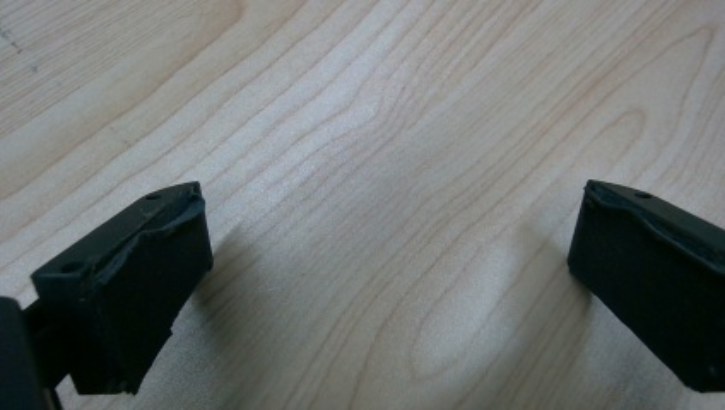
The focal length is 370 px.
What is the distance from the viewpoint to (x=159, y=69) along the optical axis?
120 millimetres

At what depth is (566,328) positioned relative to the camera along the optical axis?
9.0 centimetres

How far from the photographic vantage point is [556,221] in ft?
0.330

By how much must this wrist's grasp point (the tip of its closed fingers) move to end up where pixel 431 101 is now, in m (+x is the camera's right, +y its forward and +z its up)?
(0.012, 0.004, 0.034)

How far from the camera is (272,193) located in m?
0.103

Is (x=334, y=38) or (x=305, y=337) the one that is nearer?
(x=305, y=337)

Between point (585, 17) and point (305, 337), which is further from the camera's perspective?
point (585, 17)

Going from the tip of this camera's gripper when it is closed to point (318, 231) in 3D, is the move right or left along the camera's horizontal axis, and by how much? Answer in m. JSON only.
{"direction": "left", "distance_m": 0.022}

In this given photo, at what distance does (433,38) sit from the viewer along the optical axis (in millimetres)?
125

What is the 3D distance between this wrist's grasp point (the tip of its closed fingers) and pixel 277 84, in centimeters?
5.5

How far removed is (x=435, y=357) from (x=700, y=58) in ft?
0.433

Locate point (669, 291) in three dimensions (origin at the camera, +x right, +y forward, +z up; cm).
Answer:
(5.3, 6.4, -1.5)

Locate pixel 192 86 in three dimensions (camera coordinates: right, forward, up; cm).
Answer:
(-5.4, 11.7, 3.8)

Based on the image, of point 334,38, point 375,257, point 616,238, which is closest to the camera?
point 616,238

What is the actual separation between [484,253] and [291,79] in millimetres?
79

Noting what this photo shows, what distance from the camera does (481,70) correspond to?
0.393 feet

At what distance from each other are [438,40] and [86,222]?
0.120 meters

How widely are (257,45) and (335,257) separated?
0.077 metres

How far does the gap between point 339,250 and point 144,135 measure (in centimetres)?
6.9

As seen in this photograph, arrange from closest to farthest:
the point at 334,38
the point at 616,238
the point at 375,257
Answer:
the point at 616,238
the point at 375,257
the point at 334,38

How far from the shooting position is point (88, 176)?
4.15 inches

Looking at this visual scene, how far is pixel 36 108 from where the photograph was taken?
4.48 inches

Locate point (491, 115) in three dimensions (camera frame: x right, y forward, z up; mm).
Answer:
(39, 113, 28)

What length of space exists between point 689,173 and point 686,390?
2.33 inches

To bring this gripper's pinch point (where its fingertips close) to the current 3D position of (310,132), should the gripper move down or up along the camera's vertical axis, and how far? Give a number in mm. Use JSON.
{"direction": "up", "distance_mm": 24}

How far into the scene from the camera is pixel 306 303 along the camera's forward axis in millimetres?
92

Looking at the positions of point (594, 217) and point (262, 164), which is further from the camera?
point (262, 164)
